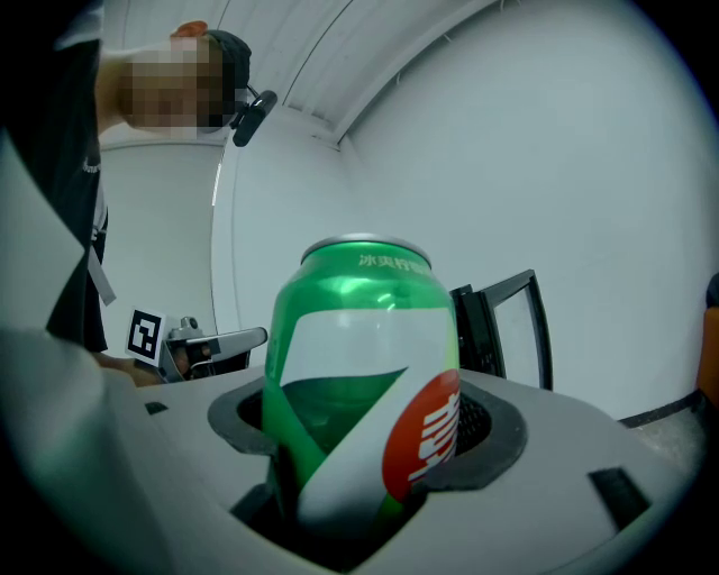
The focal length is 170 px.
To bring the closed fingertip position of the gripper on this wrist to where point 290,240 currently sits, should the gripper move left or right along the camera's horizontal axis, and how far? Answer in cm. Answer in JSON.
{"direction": "left", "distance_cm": 38.7}

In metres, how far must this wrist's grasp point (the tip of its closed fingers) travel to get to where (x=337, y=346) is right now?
0.06

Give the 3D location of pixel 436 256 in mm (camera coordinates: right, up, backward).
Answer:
(470, 167, -988)

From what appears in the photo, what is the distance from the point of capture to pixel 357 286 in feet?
0.20

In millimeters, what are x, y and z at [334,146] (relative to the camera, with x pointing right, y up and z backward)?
(-262, 1379, -1419)

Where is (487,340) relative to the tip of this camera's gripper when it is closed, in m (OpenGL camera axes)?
(0.236, -0.051, -0.150)

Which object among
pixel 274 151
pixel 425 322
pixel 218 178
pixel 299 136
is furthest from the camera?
pixel 299 136

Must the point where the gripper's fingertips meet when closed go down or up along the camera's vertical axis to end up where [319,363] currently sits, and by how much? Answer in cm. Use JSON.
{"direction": "up", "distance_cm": 2.6}

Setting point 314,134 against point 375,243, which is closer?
point 375,243

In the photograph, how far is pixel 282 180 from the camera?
0.97 meters

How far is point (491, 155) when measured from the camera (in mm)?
631

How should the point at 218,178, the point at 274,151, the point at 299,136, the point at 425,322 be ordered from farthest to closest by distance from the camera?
the point at 299,136 > the point at 274,151 > the point at 218,178 > the point at 425,322

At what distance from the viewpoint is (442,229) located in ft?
3.07

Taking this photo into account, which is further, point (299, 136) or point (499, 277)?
point (299, 136)

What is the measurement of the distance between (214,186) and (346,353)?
57.36 inches

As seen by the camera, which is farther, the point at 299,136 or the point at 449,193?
the point at 299,136

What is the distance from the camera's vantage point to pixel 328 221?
1111mm

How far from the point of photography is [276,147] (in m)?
1.00

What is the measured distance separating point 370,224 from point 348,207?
22.1 cm

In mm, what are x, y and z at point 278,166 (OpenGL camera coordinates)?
(-571, 813, -971)

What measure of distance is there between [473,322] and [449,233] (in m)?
0.80

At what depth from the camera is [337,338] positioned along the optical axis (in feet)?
0.18

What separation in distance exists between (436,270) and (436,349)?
104.3cm

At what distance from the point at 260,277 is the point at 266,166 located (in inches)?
31.03

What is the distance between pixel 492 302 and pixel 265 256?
911 millimetres

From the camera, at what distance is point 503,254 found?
0.70m

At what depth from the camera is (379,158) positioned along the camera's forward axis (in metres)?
1.19
